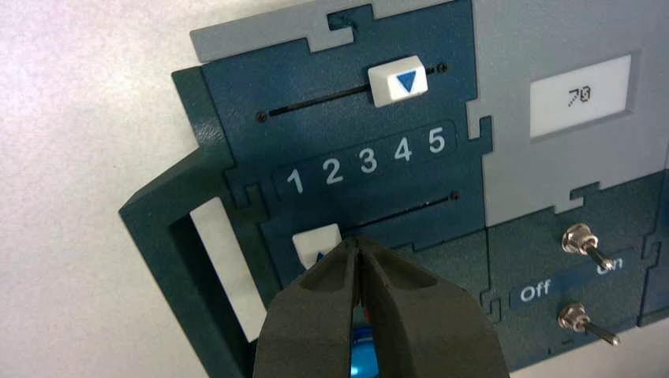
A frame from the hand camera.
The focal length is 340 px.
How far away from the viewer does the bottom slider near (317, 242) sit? 15 cm.
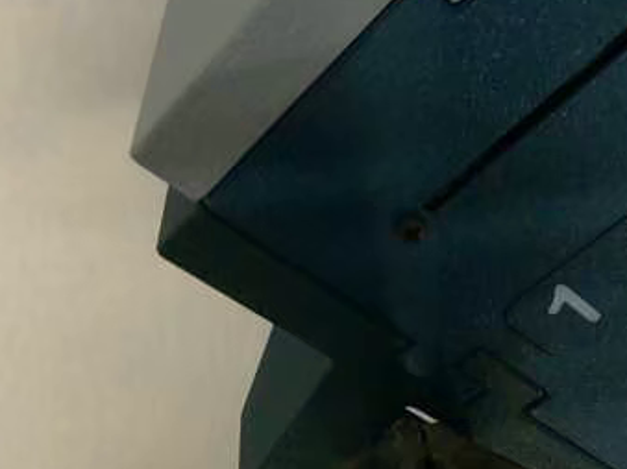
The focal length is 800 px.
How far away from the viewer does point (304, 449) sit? 12 cm.
